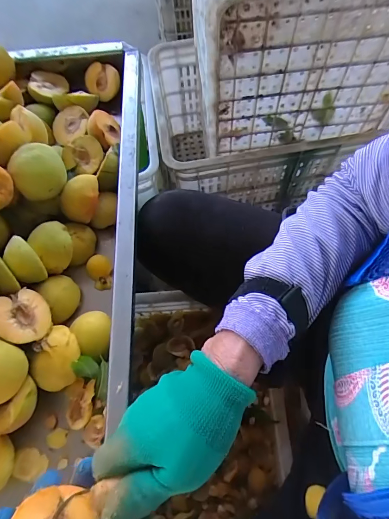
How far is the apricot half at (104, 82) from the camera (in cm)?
50.5
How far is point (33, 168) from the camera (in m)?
0.374
